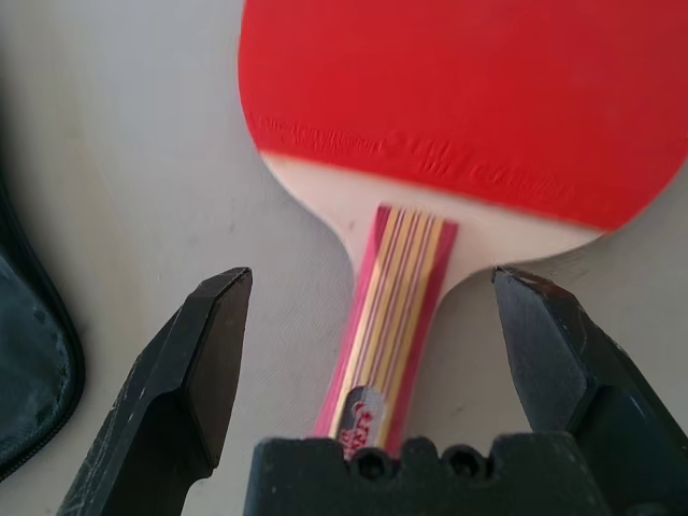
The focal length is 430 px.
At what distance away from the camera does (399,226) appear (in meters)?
0.130

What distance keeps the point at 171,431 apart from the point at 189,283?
0.274 ft

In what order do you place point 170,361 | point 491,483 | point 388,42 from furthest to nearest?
1. point 388,42
2. point 170,361
3. point 491,483

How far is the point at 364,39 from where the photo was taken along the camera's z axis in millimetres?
122

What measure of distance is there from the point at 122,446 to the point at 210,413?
0.024 m

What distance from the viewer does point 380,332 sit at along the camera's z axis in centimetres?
12.8

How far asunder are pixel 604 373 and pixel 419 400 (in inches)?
2.91

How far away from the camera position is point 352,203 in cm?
13.6

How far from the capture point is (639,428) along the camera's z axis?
6.9cm

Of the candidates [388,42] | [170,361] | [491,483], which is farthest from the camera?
[388,42]

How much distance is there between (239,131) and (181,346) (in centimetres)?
9.5

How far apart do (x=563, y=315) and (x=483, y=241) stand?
0.044 meters

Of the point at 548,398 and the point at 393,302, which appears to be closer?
the point at 548,398

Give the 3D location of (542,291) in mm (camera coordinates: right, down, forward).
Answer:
(47, 8, 98)

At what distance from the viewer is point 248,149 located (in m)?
0.157

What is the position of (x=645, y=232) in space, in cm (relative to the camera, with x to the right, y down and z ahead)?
(9.3, -0.8, 12.7)

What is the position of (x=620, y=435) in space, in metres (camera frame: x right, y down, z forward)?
(0.049, 0.031, 0.073)

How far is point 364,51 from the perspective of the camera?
0.401ft

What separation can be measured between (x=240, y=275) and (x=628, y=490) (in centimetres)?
9.6

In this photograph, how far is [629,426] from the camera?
0.071 m

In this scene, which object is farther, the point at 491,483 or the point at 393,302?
the point at 393,302

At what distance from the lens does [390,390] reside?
0.127 metres
